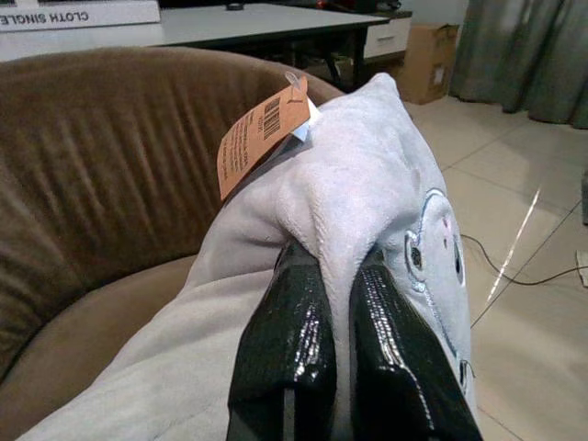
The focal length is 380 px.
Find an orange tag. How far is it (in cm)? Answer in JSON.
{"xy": [252, 137], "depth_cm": 15.4}
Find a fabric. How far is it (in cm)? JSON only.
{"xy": [362, 184], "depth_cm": 10.1}
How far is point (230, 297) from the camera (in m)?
0.13
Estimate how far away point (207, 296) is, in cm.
13.3
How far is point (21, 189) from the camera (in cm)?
57.8
